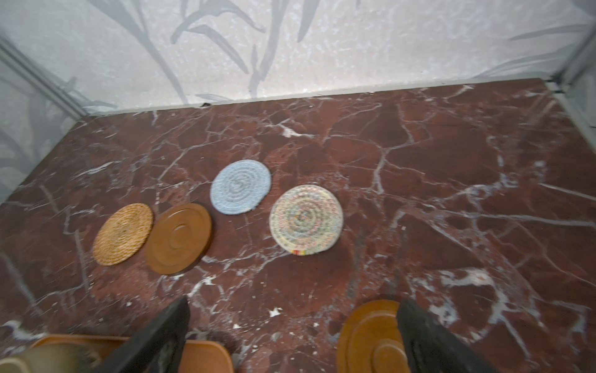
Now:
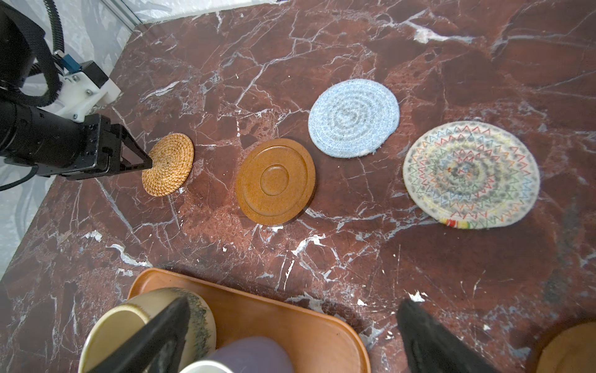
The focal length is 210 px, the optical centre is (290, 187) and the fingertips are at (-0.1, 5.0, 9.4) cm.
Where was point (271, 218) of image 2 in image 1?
[172, 267]
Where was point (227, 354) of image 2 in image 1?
out of view
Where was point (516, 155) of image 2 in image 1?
[331, 204]
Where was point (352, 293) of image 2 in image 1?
[230, 320]
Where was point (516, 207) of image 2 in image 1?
[330, 236]
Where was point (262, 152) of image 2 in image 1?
[172, 214]
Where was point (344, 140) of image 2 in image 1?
[234, 201]
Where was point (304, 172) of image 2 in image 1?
[203, 227]
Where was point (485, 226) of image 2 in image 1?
[314, 251]
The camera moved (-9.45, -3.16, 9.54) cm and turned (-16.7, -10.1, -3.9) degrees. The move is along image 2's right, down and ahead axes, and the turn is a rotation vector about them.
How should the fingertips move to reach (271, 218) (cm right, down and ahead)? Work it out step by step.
Match in image 1: (172, 267)
Lens distortion: small
With the camera's turn undone = (172, 267) rotated by (16.7, 10.1, 3.9) degrees = (219, 193)
Disparity in x = 219 − 271 = -52 px
Pixels from centre = 219 − 290 = -71 px
Depth = (focal length × move right − pixels from centre × move ahead) ÷ disparity = (210 × (-9.45) − (-71) × 9.54) ÷ (-52) = (-1984.5 − (-677.34)) ÷ (-52) = -1307.16 ÷ (-52) = 25.1 cm
Right of the camera ≈ -2.2 cm
Down from the camera ≈ 3.4 cm
From the fingertips = (right, down, depth) − fingertips = (-2.2, 3.4, 25.1) − (-0.1, 5.0, 9.4) = (-2.1, -1.6, 15.7) cm
If I closed now, would that point be between the fingertips? no
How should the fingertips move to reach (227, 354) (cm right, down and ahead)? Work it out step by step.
Match in image 1: out of view, so can't triangulate
Depth ≈ 16.7 cm
Right of the camera ≈ -4.9 cm
Down from the camera ≈ 12.4 cm
From the fingertips = (right, down, depth) − fingertips = (-4.9, 12.4, 16.7) − (-0.1, 5.0, 9.4) = (-4.8, 7.4, 7.3) cm
If I closed now, would that point be between the fingertips? no
